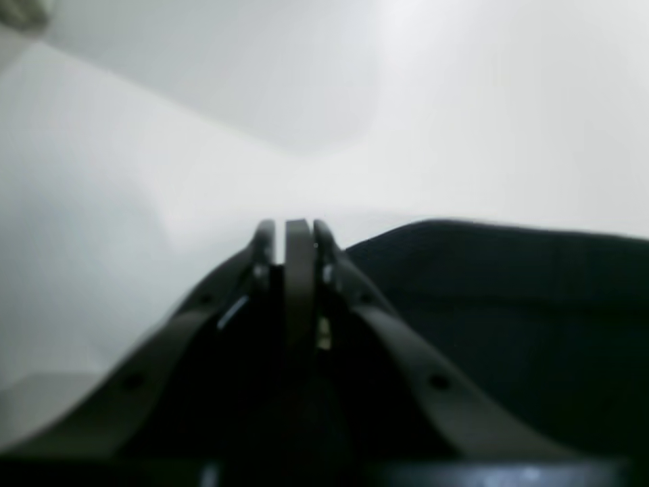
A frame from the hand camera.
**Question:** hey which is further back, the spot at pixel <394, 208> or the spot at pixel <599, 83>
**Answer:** The spot at pixel <599, 83>.

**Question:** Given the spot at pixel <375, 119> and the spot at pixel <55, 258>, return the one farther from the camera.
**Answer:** The spot at pixel <375, 119>.

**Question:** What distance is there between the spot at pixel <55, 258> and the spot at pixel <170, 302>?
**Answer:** 2 inches.

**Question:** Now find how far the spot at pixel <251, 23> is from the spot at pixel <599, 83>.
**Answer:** 8 inches.

